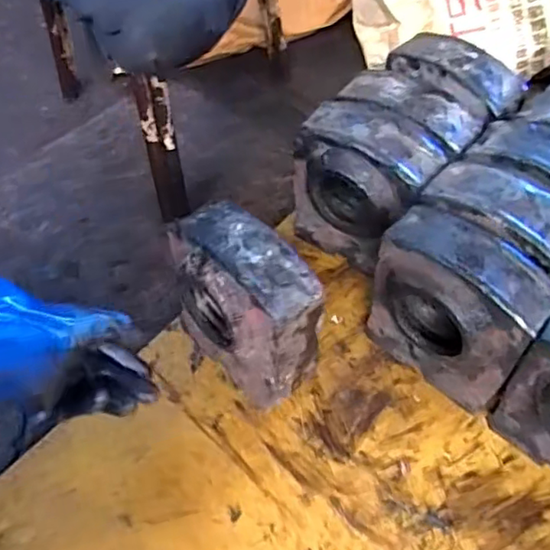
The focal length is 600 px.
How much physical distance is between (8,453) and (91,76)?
22.87 inches

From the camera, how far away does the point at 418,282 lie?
542mm

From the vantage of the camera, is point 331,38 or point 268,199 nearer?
point 268,199

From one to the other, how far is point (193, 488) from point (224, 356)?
0.439ft

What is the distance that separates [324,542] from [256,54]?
0.735 m

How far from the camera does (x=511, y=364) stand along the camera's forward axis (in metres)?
0.542

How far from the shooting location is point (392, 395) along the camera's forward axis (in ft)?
2.099

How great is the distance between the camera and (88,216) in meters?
0.806

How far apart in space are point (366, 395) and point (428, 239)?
0.193 m

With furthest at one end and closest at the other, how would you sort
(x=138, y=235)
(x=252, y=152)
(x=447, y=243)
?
(x=252, y=152)
(x=138, y=235)
(x=447, y=243)

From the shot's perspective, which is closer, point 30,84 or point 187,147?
point 187,147

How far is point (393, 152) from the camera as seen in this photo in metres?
0.596

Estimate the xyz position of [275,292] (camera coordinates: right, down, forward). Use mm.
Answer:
(0, 15, 517)

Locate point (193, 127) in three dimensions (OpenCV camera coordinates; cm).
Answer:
(-11.9, -21.7, 88.8)

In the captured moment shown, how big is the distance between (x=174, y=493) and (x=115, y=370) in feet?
0.453

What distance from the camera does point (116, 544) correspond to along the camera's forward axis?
0.562 meters

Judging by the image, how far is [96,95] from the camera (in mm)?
937

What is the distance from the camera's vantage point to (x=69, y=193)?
82.4cm

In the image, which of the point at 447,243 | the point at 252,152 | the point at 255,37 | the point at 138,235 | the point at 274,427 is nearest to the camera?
the point at 447,243

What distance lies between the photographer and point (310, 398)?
2.091 ft

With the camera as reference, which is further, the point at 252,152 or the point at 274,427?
the point at 252,152

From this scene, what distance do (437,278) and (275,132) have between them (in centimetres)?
43.8

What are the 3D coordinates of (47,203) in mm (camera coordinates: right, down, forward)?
(-306, -97, 813)
